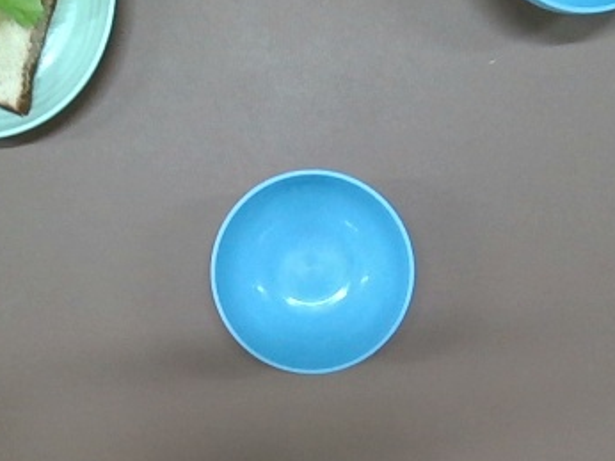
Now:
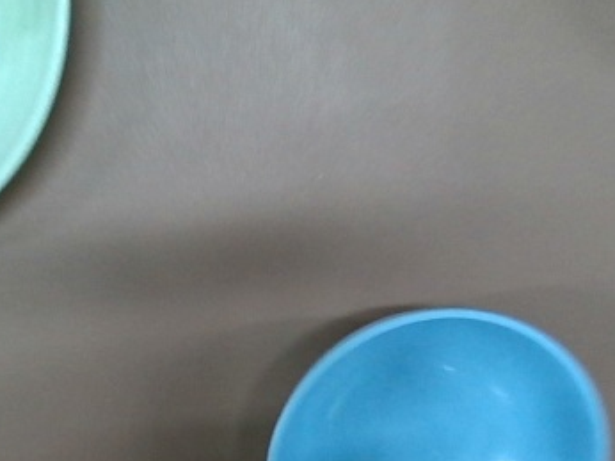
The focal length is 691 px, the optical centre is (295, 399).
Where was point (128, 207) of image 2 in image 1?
[144, 119]
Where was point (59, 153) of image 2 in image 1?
[106, 86]
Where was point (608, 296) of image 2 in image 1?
[436, 185]
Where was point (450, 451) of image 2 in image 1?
[335, 279]
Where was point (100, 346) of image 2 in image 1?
[123, 203]
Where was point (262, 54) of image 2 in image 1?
[221, 32]
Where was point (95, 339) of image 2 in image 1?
[120, 199]
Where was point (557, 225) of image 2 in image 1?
[400, 138]
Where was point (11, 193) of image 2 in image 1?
[78, 108]
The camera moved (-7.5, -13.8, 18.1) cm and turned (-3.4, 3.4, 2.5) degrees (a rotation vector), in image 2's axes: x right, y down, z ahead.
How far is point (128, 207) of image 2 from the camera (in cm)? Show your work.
Match in image 1: (144, 119)
Lens distortion: small
Without the rotation = (144, 119) rotated by (3.4, -3.4, -2.5) degrees = (82, 73)
Disparity in y = 73 - 207 = -134 px
Pixels from centre = 73 - 399 = -326 px
Depth = (focal length × move down - pixels from centre × move ahead) / disparity = (691 × (-13.8) - (-326) × 18.1) / (-134) = (-9535.8 - (-5900.6)) / (-134) = -3635.2 / (-134) = 27.1 cm
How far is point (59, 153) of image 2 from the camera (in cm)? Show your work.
Match in image 1: (106, 86)
Lens distortion: small
Without the rotation = (106, 86) rotated by (3.4, -3.4, -2.5) degrees = (40, 38)
Disparity in y = 38 - 153 = -115 px
Pixels from centre = 38 - 399 = -361 px
Depth = (focal length × move down - pixels from centre × move ahead) / disparity = (691 × (-13.8) - (-361) × 18.1) / (-115) = (-9535.8 - (-6534.1)) / (-115) = -3001.7 / (-115) = 26.1 cm
